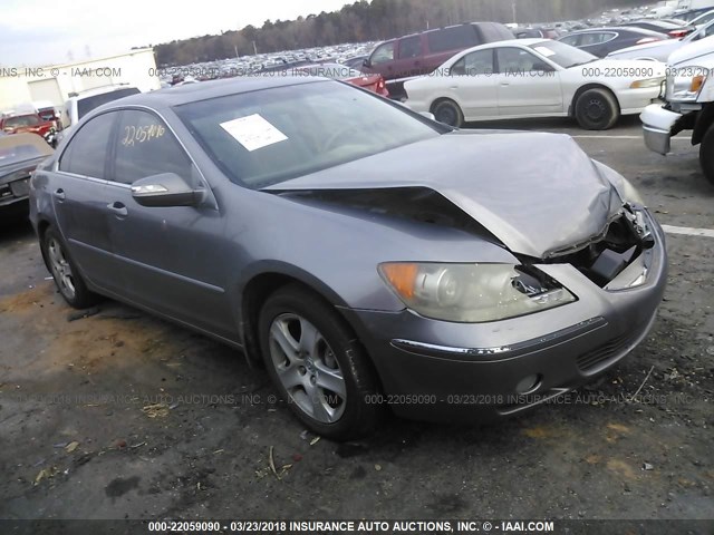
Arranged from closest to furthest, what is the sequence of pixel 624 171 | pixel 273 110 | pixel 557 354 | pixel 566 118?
pixel 557 354, pixel 273 110, pixel 624 171, pixel 566 118

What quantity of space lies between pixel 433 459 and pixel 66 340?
10.0 ft

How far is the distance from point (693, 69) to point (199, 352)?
4.96m

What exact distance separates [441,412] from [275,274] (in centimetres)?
93

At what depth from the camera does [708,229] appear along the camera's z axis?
4.87 meters

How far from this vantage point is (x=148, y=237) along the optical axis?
3.55 m

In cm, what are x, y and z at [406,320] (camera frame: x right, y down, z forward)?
(18, 20, 240)

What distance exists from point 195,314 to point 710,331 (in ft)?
8.93

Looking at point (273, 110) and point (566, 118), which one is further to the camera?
point (566, 118)

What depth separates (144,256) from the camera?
365cm

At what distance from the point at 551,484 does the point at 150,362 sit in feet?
8.37

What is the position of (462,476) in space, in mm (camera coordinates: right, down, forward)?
(421, 835, 2572)

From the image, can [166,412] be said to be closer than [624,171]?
Yes

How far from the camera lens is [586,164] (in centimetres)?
316

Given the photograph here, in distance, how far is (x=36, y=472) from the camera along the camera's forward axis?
119 inches

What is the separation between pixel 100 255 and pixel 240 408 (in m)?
1.57

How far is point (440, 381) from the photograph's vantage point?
241cm

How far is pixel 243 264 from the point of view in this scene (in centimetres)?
294

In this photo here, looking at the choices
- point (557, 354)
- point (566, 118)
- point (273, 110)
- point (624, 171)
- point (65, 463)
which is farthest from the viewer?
point (566, 118)

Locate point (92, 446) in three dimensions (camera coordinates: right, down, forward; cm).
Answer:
(-130, 88, 317)

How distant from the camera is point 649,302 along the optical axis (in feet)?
8.92

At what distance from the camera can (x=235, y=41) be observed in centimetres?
3278

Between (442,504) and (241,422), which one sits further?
(241,422)
